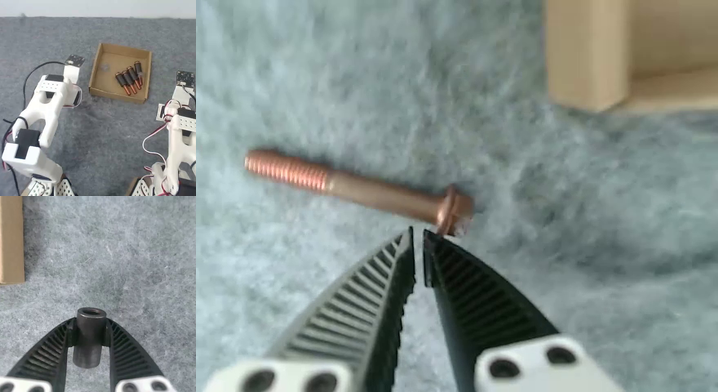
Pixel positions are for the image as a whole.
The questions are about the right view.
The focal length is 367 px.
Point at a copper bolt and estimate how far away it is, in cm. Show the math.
Position in the image: (359, 190)
Edge pixels: (259, 149), (469, 216)
Apparent span = sqrt((469 - 259)**2 + (216 - 149)**2) = 220 px
Physical span ~ 7.2 cm
Depth = focal length * physical span / apparent span = 367 * 7.2 / 220 = 12.0 cm
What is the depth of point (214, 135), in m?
0.119
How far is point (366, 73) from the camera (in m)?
0.109
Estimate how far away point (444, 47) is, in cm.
10.9
